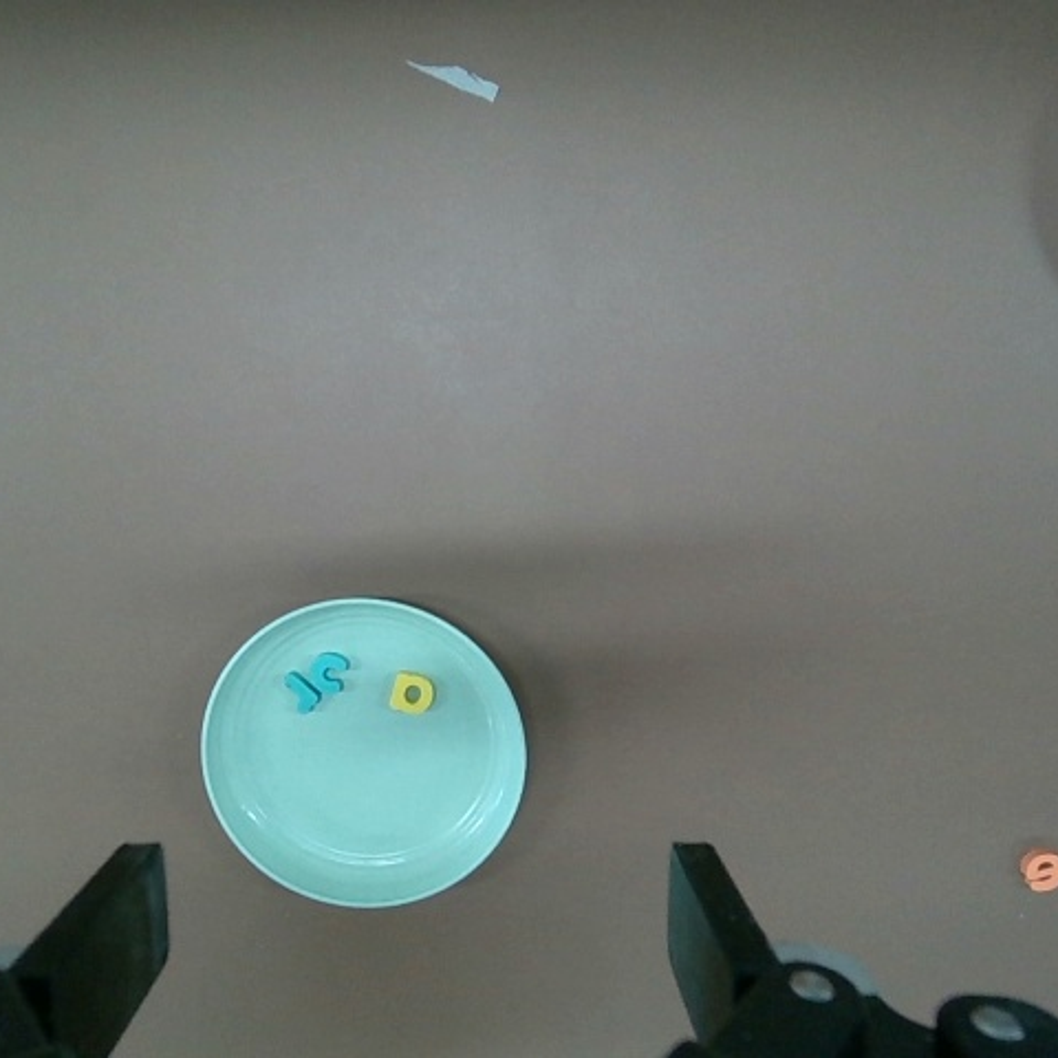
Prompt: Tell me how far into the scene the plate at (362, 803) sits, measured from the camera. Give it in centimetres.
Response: 54.3

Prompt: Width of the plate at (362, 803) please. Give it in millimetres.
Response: 197

